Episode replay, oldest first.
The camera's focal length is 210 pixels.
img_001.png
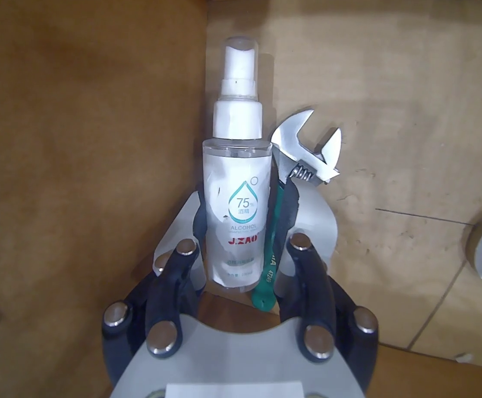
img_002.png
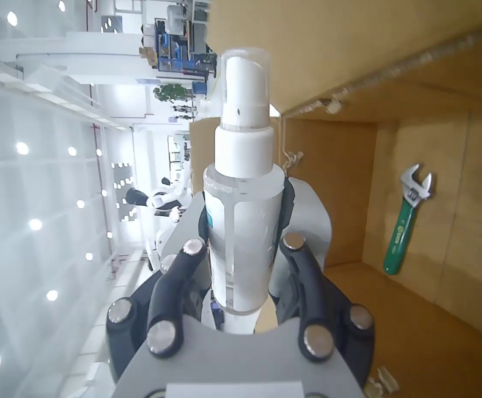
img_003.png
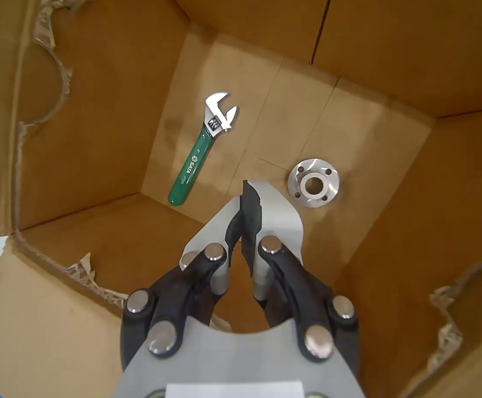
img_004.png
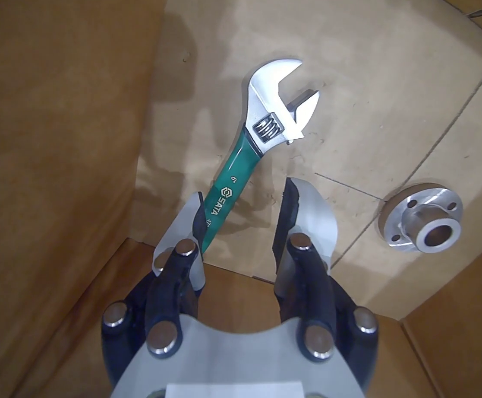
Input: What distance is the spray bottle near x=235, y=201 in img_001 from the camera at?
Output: about 10.6 cm
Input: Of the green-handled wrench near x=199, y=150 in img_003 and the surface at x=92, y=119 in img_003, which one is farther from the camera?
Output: the green-handled wrench near x=199, y=150 in img_003
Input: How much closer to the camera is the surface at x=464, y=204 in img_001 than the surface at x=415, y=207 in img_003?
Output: 8.0 cm
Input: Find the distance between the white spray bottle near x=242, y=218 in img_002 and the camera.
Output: about 9.9 cm
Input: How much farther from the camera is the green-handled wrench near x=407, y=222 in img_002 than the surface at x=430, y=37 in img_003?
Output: 14.4 cm
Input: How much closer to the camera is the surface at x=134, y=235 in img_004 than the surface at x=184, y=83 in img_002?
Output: 482.4 cm
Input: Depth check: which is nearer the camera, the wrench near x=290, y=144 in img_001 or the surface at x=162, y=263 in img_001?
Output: the surface at x=162, y=263 in img_001
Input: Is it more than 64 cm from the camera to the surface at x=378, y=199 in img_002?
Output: no
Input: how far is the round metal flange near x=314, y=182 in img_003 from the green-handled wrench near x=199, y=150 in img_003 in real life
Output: about 13.7 cm
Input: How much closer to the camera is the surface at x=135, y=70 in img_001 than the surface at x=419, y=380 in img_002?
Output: 6.7 cm
